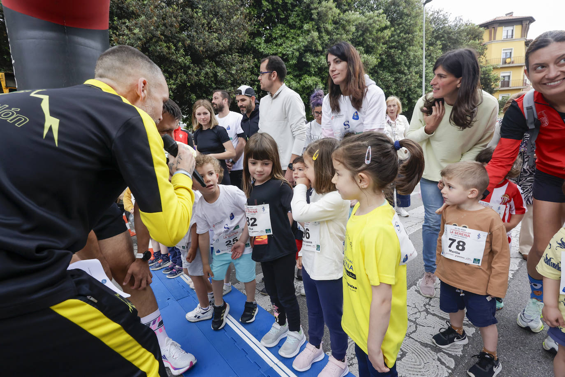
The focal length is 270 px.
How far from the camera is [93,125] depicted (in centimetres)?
106

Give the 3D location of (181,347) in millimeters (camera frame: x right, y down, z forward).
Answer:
(-831, 1304, 2244)

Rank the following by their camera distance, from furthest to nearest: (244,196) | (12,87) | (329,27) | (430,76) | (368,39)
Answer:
(430,76) > (368,39) > (329,27) > (12,87) > (244,196)

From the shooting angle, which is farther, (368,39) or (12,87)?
(368,39)

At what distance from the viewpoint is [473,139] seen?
2.33 metres

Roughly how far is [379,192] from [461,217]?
89cm

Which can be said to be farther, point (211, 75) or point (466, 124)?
point (211, 75)

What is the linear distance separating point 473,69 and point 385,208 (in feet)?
5.31

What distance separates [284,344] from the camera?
2.13 m

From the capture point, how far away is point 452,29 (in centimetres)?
2181

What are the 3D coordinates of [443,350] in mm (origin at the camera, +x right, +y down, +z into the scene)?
(1183, 1192, 2016)

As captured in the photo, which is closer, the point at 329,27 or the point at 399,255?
the point at 399,255

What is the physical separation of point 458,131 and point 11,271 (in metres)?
2.86

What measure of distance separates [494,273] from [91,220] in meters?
2.30

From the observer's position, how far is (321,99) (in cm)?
432

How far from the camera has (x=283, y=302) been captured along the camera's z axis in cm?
211

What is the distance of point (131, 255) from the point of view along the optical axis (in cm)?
196

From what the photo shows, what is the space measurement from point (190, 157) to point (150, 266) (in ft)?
9.11

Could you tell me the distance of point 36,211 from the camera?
918 millimetres

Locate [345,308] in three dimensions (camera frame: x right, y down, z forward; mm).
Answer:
(361, 690, 1574)

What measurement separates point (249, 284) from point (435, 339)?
61.1 inches

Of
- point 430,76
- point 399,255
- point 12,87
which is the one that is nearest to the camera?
point 399,255

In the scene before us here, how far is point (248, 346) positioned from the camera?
223 cm
